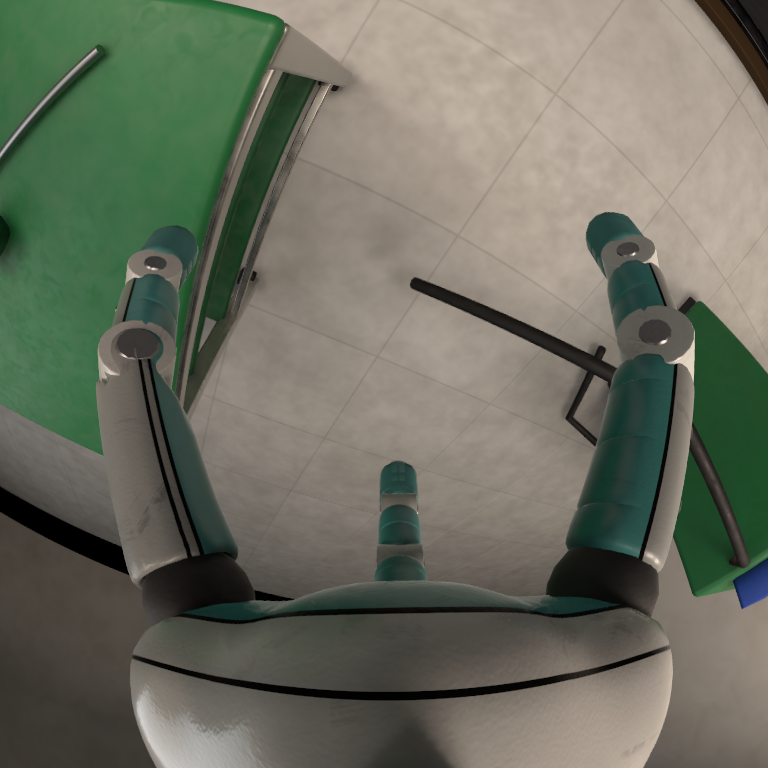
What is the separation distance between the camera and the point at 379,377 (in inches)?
65.09

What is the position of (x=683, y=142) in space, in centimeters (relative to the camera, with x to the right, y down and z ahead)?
(107.9, -87.0, 87.7)

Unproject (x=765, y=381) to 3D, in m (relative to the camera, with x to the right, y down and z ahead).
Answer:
(1.353, -0.009, 0.872)

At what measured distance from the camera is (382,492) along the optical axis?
0.173 metres

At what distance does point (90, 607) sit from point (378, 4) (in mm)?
6626

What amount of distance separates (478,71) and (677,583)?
466.7 centimetres

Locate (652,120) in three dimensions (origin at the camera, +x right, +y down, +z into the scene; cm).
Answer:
(91.6, -89.9, 85.3)

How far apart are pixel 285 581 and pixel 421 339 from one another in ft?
10.869

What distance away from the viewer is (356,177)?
108.4 centimetres

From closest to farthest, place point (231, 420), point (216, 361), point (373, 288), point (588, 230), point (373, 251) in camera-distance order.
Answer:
1. point (588, 230)
2. point (216, 361)
3. point (373, 251)
4. point (373, 288)
5. point (231, 420)

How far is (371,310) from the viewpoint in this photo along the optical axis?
56.13 inches

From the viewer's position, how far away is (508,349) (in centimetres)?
154.3

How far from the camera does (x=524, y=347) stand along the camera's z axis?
1534 mm

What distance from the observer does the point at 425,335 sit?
1.502 meters

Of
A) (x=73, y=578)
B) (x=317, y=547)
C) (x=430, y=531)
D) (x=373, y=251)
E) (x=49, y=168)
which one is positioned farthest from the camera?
(x=73, y=578)

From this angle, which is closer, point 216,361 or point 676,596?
point 216,361

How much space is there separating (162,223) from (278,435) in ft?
5.434

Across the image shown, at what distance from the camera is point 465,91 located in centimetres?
88.5

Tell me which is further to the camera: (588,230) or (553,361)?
(553,361)

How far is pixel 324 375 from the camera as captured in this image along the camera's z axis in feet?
5.403

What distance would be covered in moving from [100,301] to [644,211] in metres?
1.606

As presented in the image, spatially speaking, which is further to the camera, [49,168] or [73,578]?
[73,578]

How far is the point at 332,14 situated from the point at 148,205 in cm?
93.6
